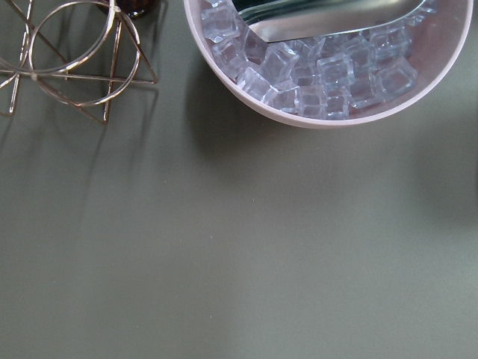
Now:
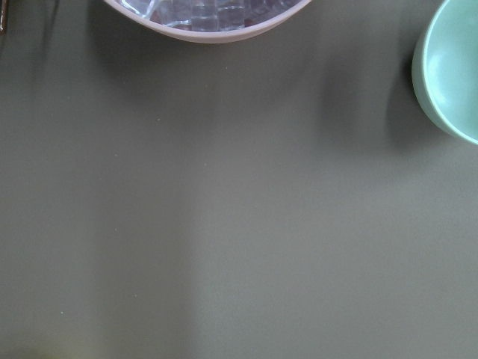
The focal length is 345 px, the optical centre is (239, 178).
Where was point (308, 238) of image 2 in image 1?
[411, 319]
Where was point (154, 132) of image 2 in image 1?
[249, 213]
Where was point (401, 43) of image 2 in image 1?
out of view
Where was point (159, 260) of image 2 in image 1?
[256, 350]
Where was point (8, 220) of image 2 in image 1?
[96, 310]
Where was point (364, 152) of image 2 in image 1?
[458, 227]
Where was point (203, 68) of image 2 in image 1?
[295, 150]
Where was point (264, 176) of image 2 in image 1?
[361, 255]
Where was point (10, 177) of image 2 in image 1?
[101, 264]
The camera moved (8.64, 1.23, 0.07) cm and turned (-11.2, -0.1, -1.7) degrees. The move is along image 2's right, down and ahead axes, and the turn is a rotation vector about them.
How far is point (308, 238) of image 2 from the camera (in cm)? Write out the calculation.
In image 1: (411, 319)
Lens distortion: small
With the camera's turn undone = (411, 319) rotated by (11.2, 0.1, 1.7) degrees = (399, 250)
Shift in x = 399 - 308 = 91 px
Pixels from centre = 399 - 239 = 160 px
Depth = (focal length * move right - pixels from centre * move ahead) / shift = (345 * 8.64 - 160 * 0.07) / 91 = (2980.8 - 11.2) / 91 = 2969.6 / 91 = 32.6 cm
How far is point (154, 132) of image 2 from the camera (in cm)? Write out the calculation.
In image 1: (249, 213)
Lens distortion: small
With the camera's turn undone = (249, 213) rotated by (11.2, 0.1, 1.7) degrees = (250, 146)
Shift in x = 250 - 154 = 96 px
Pixels from centre = 250 - 239 = 11 px
Depth = (focal length * move right - pixels from centre * move ahead) / shift = (345 * 8.64 - 11 * 0.07) / 96 = (2980.8 - 0.77) / 96 = 2980.03 / 96 = 31.0 cm
